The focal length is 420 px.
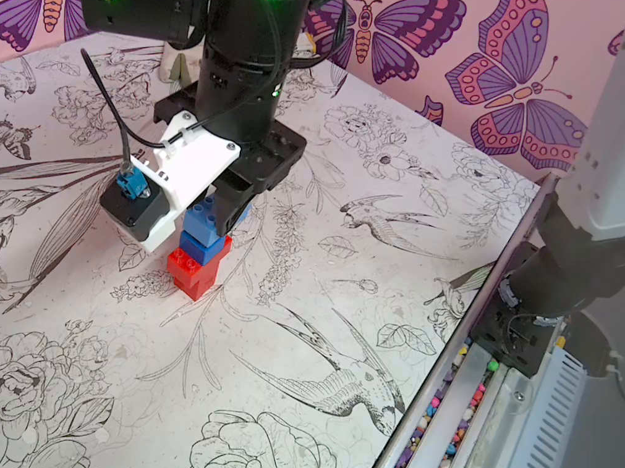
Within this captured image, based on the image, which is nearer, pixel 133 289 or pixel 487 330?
pixel 133 289

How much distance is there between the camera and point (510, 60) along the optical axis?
29.48 inches

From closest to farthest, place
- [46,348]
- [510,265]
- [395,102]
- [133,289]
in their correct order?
1. [46,348]
2. [133,289]
3. [510,265]
4. [395,102]

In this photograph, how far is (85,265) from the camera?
39.6 centimetres

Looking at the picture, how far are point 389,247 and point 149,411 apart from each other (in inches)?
13.88

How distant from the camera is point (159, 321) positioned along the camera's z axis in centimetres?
38.6

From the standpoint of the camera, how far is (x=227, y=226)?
0.35 meters

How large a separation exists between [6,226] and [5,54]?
36.5cm

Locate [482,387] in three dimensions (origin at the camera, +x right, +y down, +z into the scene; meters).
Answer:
(0.168, 0.151, 0.473)

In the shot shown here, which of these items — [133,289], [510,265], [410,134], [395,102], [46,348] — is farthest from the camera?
[395,102]

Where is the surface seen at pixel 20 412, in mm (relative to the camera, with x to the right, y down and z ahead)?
(-239, 138, 290)

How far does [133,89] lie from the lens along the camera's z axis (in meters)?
0.61

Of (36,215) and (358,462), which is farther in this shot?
(36,215)

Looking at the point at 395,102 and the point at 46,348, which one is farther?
the point at 395,102

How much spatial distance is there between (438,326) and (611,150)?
0.21 m

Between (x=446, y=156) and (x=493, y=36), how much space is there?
0.592ft

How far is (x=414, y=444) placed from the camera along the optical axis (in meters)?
0.41

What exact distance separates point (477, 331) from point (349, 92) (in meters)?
0.45

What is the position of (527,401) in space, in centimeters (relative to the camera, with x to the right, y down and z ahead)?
(21.1, 16.2, 47.6)

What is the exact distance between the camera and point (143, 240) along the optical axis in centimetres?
24.9

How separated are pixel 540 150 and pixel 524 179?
0.06 metres

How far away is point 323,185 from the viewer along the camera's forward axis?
601mm

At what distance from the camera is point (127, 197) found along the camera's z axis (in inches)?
9.31
